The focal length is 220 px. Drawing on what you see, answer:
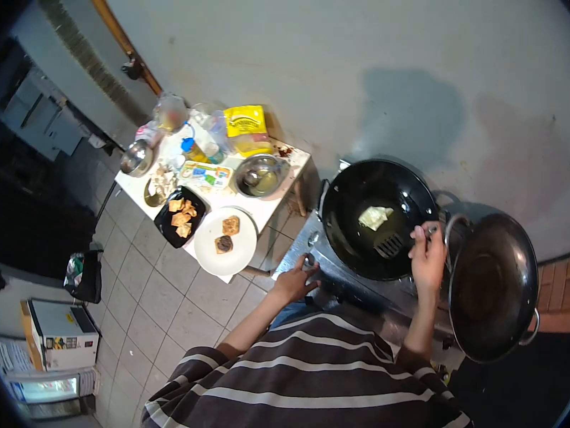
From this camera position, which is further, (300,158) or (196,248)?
(300,158)

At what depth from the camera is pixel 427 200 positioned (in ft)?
1.666

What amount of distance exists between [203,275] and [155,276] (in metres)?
0.457

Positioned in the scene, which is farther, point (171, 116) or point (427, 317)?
point (171, 116)

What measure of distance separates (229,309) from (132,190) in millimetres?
1009

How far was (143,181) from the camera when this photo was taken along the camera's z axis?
0.951m

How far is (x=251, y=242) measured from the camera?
0.777 meters

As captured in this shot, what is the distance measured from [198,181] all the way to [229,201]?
150 millimetres

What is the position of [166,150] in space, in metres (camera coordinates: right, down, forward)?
(-0.628, -0.332, 0.999)

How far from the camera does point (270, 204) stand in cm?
83.2

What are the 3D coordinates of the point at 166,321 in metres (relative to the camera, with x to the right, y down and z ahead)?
(-0.949, 0.846, 1.405)

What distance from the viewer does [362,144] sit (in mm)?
634

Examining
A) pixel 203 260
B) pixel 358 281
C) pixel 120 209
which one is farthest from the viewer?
pixel 120 209

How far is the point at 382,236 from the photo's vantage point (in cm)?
55.2

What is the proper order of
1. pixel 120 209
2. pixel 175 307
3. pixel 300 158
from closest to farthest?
pixel 300 158 → pixel 175 307 → pixel 120 209

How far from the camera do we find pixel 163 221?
2.786 ft

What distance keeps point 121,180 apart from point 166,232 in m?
0.541

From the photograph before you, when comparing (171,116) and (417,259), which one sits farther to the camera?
(171,116)

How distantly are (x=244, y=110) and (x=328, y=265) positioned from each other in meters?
0.581

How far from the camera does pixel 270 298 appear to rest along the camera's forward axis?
43.6 centimetres

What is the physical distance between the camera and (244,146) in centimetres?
82.6

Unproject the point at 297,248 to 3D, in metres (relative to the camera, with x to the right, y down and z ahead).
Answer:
(0.043, 0.115, 0.736)

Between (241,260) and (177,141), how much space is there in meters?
0.731
